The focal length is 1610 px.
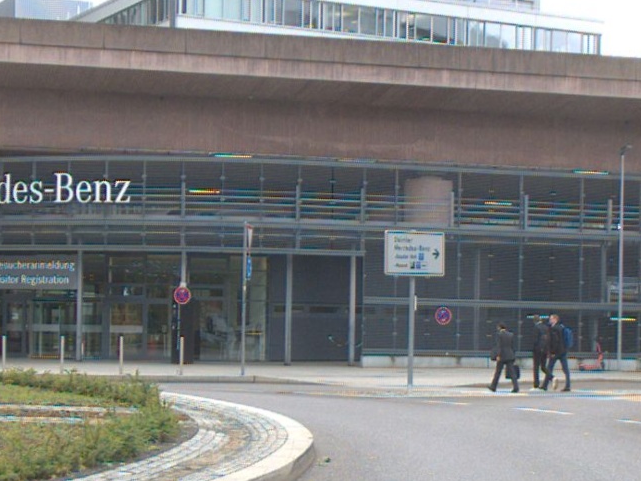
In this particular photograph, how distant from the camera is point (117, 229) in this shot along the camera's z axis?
58.9 meters

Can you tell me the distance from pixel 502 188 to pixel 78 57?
75.8ft

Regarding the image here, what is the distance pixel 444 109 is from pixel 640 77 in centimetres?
790

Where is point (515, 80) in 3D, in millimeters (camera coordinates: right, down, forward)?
(7528, -5875, 63267)

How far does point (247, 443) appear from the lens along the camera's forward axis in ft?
56.6

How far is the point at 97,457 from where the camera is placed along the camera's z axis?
13314 mm

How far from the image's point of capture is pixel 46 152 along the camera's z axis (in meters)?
62.6

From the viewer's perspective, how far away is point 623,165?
68804 millimetres

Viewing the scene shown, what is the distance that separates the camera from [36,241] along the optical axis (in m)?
59.3

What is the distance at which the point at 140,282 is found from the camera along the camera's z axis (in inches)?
3061

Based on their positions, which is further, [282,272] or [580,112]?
[580,112]

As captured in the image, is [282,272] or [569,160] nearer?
[282,272]

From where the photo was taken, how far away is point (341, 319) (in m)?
63.6

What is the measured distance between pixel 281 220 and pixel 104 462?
45610mm

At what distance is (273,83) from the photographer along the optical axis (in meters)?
61.9

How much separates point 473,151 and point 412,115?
2.94 meters

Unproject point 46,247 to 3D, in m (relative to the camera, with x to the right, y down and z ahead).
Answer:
(-10.05, 0.25, 59.10)

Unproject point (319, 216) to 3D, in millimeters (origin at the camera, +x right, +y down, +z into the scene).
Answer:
(-73, -1004, 71600)

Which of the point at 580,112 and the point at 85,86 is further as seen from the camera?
the point at 580,112

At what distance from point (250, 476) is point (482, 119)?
55.0 meters

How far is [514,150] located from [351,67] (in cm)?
953
